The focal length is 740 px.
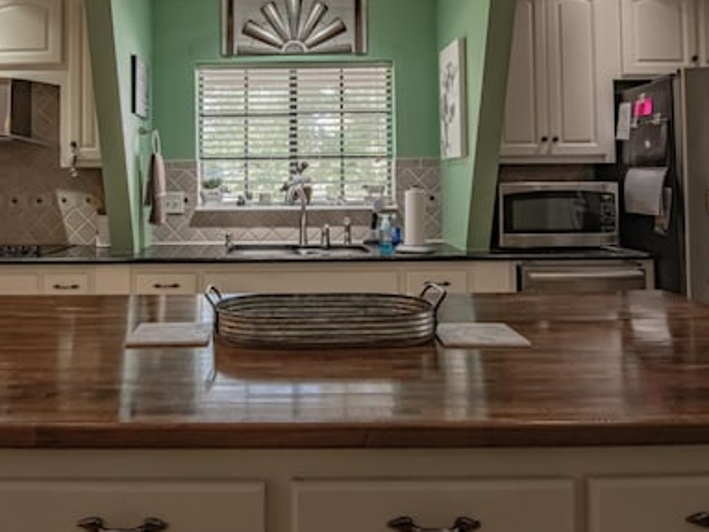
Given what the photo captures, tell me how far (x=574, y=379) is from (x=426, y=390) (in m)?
0.28

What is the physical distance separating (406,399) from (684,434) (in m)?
0.40

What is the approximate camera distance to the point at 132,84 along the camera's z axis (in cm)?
370

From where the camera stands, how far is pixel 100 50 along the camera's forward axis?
340 cm

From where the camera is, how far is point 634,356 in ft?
4.96

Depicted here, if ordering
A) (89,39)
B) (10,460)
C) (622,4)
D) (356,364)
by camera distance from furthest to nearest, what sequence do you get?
1. (622,4)
2. (89,39)
3. (356,364)
4. (10,460)

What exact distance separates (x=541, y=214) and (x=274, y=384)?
295 cm

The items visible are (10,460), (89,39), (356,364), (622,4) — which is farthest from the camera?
(622,4)

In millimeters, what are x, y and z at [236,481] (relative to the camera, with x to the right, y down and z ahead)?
(-176, 318, 1101)

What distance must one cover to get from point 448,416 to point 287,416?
24cm

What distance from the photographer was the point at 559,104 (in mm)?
4035

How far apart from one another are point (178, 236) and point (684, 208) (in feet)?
8.87

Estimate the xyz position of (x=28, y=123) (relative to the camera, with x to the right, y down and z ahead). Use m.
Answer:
(-1.86, -0.81, 4.12)

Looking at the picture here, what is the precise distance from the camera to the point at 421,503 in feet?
3.62

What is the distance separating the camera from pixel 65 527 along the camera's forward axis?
1.09 metres

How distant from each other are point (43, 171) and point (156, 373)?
3373 millimetres

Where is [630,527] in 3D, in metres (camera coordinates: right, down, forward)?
(0.40, 0.38, 1.13)

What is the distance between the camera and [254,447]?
3.53 feet

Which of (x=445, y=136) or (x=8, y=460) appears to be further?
(x=445, y=136)

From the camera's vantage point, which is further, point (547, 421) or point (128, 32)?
point (128, 32)

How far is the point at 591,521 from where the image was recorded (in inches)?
44.3

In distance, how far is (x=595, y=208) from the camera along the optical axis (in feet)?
13.0

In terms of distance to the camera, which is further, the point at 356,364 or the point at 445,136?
the point at 445,136
